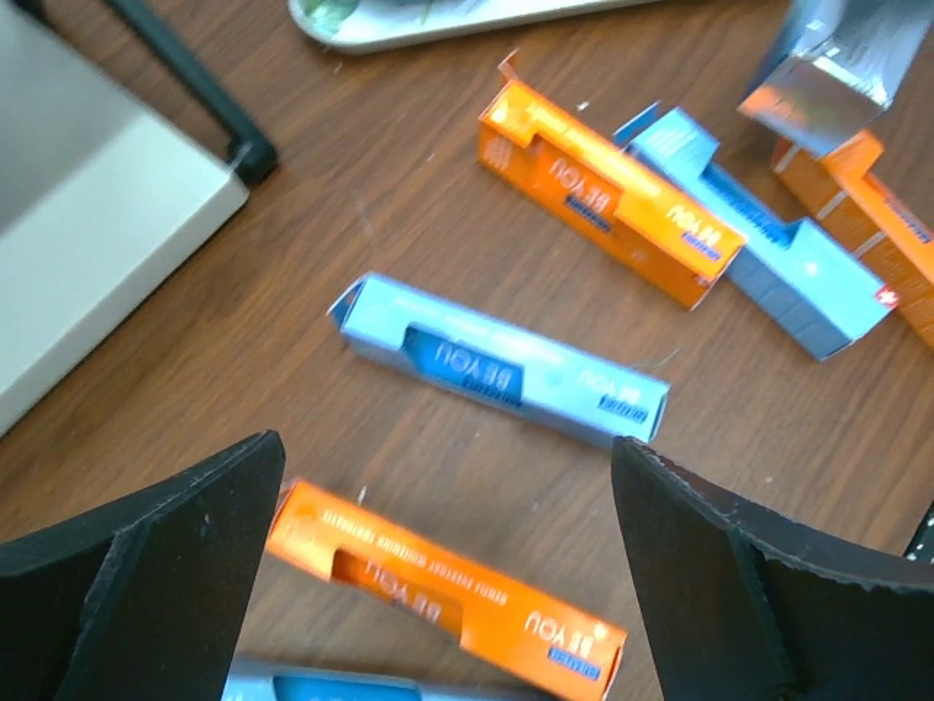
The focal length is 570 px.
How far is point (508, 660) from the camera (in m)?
0.233
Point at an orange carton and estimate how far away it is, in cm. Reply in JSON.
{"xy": [504, 621], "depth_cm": 23.8}
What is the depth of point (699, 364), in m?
0.311
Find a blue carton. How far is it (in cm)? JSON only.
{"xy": [472, 354], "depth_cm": 28.1}
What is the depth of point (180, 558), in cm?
9.6
